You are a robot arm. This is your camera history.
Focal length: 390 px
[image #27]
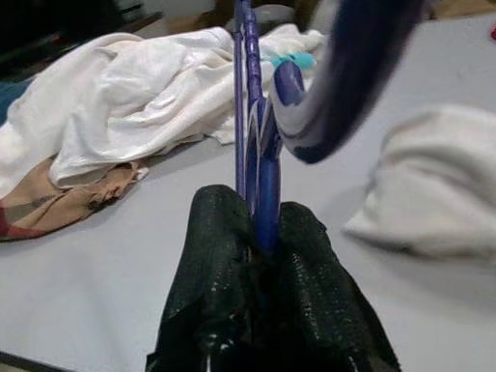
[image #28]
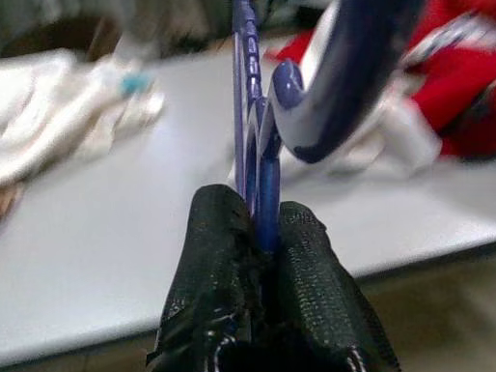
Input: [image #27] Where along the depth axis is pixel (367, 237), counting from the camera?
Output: The range from the camera to pixel (367, 237) is 0.267 m.
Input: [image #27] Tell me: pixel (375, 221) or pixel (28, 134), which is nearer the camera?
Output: Of the two, pixel (375, 221) and pixel (28, 134), the one nearest the camera is pixel (375, 221).
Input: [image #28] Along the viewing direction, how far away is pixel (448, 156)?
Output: Looking through the camera, pixel (448, 156) is about 0.365 m away.
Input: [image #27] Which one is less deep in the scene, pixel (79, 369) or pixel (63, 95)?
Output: Comparing pixel (79, 369) and pixel (63, 95), the smaller distance from the camera belongs to pixel (79, 369).
